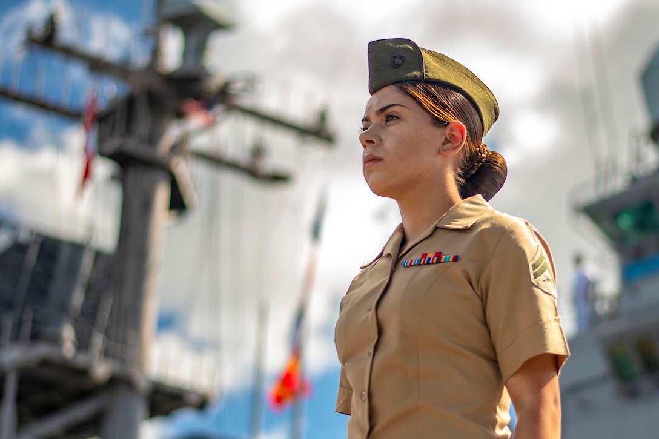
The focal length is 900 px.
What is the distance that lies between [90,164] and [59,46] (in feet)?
10.3

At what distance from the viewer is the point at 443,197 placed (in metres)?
2.21

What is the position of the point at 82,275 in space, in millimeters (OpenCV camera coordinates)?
(-5820, 1311, 21203)

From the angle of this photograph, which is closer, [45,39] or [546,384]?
[546,384]

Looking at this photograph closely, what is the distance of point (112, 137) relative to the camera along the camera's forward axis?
22.3 m

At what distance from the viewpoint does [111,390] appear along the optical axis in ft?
66.8

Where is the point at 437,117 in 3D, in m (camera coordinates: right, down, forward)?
(0.26, -0.25, 2.18)

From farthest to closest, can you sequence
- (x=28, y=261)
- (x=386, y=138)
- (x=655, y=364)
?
(x=655, y=364) > (x=28, y=261) > (x=386, y=138)

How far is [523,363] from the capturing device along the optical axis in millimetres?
1813

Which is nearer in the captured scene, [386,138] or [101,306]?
[386,138]

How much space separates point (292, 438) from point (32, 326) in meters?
6.49

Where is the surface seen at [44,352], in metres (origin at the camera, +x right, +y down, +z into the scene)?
(-5.81, 2.72, 18.39)

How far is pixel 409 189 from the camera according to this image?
221 centimetres

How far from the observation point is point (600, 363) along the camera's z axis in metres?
26.9

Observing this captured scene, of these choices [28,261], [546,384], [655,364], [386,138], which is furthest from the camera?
[655,364]

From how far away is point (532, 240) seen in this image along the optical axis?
1975mm

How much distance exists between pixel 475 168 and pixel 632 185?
25603 millimetres

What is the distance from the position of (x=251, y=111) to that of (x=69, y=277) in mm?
8056

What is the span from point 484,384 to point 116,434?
63.5 feet

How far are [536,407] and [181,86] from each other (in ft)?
73.2

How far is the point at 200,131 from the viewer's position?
80.6 ft

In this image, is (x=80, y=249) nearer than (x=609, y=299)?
Yes

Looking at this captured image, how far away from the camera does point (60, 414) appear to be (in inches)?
789
